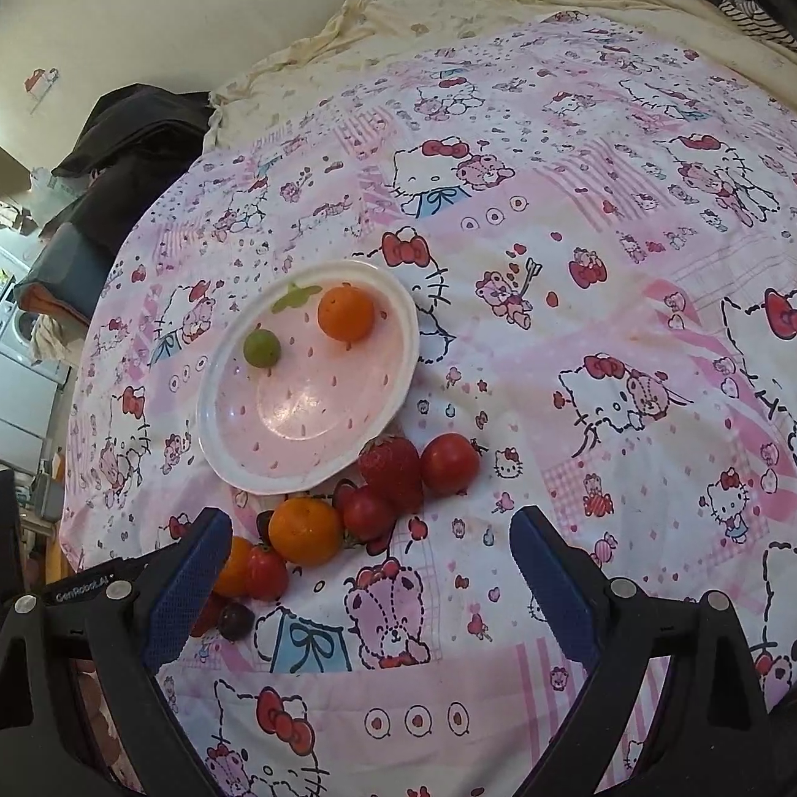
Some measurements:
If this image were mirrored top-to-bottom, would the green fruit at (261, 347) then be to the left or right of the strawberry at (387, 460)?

left

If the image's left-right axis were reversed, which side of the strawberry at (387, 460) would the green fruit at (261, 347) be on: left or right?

right

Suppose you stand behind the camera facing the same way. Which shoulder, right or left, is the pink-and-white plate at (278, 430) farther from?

right

